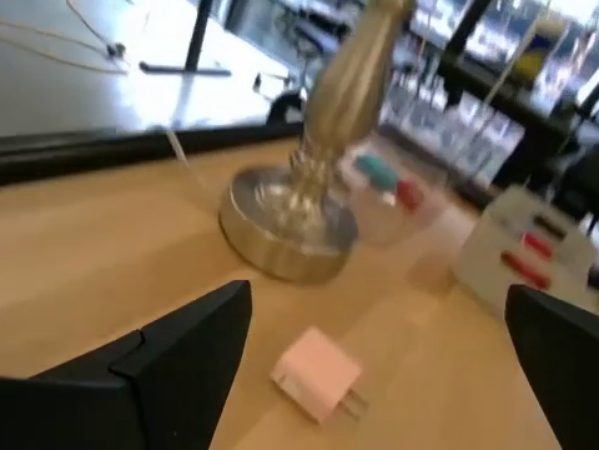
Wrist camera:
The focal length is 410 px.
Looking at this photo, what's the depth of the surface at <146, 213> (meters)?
Approximately 0.340 m.
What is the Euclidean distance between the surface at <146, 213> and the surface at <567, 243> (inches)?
20.6 in or so.
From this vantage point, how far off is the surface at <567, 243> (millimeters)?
Roughly 520 mm.
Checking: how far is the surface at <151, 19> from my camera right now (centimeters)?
Depth: 360.4 cm.
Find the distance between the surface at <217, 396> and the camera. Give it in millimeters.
Estimated at 88 mm.
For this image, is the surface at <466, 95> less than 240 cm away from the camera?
Yes.
